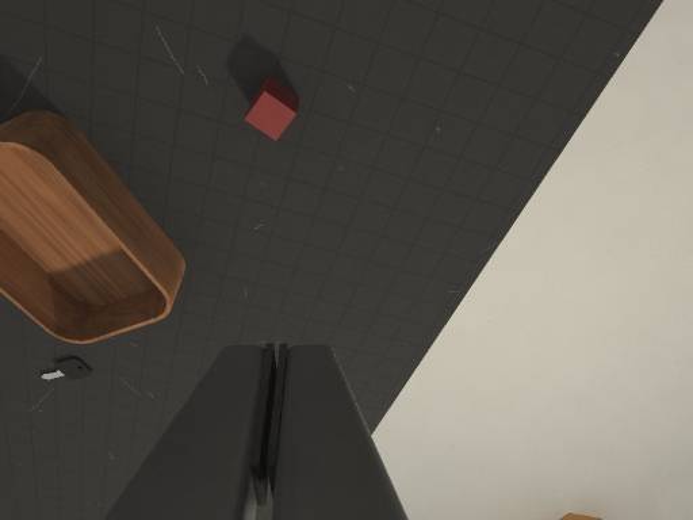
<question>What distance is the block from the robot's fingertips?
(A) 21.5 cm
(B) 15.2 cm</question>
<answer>(A) 21.5 cm</answer>
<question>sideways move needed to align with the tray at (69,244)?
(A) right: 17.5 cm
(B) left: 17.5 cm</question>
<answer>(B) left: 17.5 cm</answer>
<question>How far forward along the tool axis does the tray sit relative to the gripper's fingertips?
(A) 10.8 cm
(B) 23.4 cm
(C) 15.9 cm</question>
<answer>(B) 23.4 cm</answer>
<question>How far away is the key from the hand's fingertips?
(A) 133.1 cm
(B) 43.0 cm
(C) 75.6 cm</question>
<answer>(B) 43.0 cm</answer>
